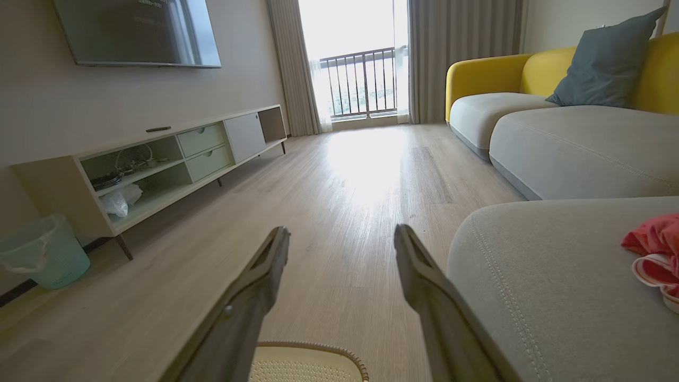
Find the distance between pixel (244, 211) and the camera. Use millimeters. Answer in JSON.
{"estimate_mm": 1506}
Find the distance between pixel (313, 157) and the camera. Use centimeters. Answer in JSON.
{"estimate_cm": 242.5}
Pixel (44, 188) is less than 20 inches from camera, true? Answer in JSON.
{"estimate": false}
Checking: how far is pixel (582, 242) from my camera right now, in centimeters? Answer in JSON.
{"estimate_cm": 34.2}
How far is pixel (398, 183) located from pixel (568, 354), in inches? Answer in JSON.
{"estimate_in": 53.3}
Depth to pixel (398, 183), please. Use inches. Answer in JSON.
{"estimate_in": 61.4}
